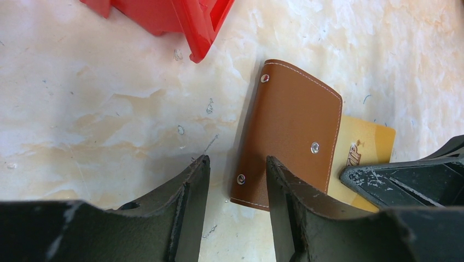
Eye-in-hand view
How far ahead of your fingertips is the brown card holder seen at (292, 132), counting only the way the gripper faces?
1.0 inches
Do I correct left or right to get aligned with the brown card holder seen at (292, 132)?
right
